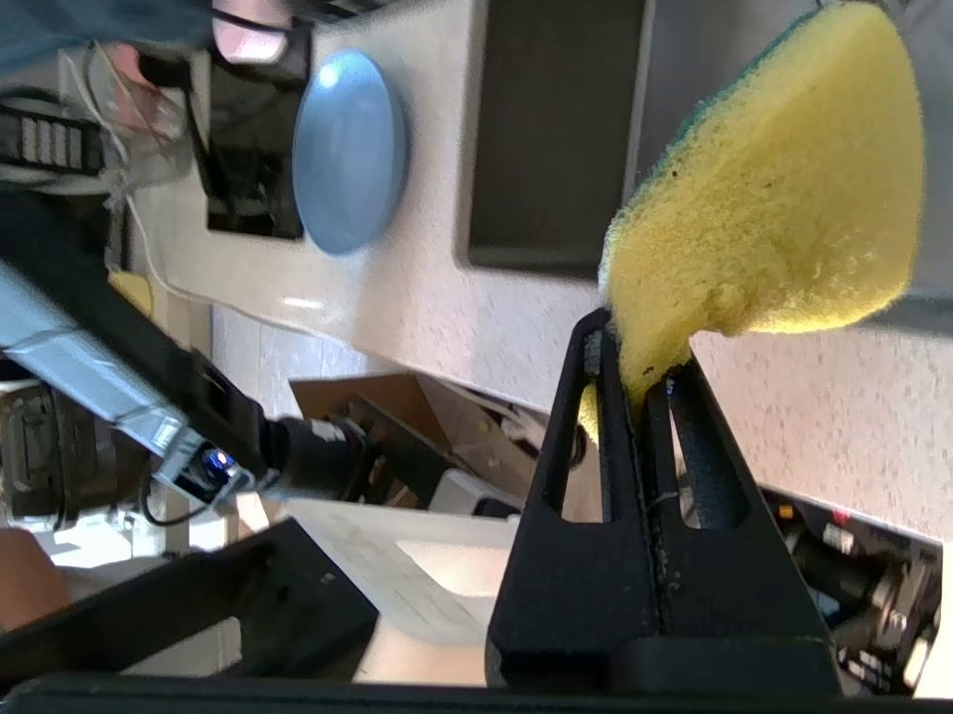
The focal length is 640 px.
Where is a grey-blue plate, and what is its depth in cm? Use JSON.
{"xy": [349, 150], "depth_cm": 66.1}
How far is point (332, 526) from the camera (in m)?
0.340
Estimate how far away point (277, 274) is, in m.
0.812
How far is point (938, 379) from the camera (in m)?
0.309
